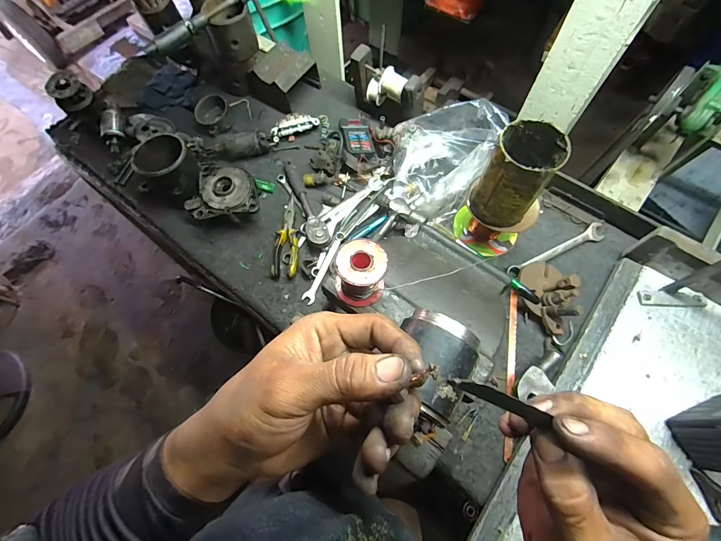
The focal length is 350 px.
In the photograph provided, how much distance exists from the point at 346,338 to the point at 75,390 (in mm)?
1782

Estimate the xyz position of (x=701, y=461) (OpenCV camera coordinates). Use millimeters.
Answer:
(499, 280, 506)

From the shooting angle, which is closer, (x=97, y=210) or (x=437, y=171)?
(x=437, y=171)

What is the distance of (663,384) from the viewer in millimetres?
566

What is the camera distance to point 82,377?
1.475 metres

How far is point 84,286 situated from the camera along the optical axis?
167.6 centimetres

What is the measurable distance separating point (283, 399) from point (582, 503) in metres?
0.152

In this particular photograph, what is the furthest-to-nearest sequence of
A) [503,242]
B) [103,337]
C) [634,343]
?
1. [103,337]
2. [634,343]
3. [503,242]

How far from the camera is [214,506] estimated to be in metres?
0.238

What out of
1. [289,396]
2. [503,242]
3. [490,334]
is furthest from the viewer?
[503,242]

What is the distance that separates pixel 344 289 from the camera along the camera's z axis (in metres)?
0.377

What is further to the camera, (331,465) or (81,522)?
(331,465)

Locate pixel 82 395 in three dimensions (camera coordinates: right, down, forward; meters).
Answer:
(-1.162, 0.523, 1.443)

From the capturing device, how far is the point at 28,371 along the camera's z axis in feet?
4.938

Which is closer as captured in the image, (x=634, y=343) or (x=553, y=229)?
(x=634, y=343)

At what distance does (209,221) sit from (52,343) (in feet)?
4.688

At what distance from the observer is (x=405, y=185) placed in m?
0.734

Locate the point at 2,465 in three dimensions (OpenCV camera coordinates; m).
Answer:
(-1.505, 0.818, 1.455)

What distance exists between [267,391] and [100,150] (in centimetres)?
94.2

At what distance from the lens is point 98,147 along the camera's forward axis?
831mm

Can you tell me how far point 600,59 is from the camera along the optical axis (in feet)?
2.028

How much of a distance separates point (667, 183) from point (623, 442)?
4.874 feet

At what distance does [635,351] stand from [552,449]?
55.1 cm
